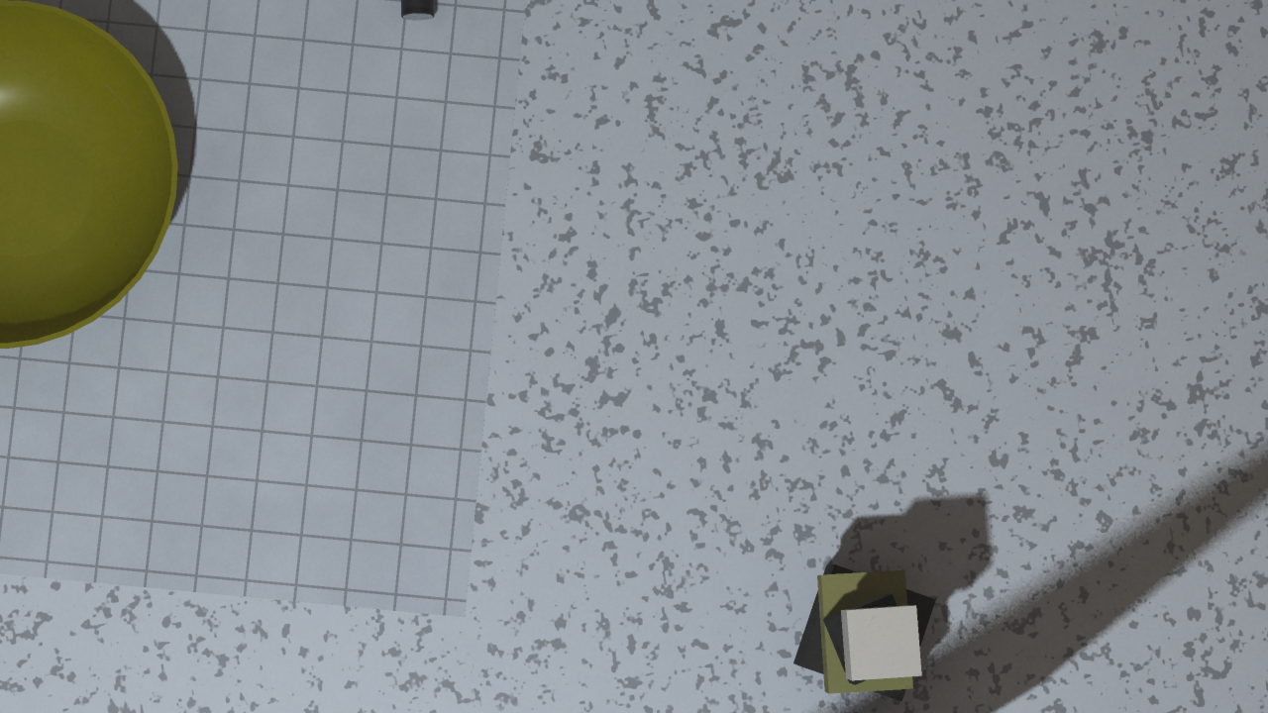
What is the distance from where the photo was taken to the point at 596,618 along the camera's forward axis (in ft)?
4.671

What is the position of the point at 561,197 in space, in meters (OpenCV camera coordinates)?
(-0.040, -0.088, 1.445)

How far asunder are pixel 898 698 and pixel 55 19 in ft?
1.889

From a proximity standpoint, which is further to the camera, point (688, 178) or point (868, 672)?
point (688, 178)

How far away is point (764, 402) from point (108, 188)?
1.243 feet

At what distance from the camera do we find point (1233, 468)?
56.40 inches

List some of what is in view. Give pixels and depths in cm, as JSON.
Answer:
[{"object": "cube", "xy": [881, 643], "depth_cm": 127.1}]

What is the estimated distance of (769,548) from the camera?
1428 mm

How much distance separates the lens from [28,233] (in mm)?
1438

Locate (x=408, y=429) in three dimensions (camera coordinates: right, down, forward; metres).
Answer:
(-0.123, 0.040, 1.433)

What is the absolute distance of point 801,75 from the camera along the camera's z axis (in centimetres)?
145.2

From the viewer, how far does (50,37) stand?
1420 mm

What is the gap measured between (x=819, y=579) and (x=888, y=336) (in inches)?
6.22

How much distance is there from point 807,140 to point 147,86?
14.19 inches

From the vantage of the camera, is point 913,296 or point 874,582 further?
point 913,296

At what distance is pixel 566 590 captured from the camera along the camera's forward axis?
1425 mm

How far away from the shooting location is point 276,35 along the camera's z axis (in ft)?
4.765
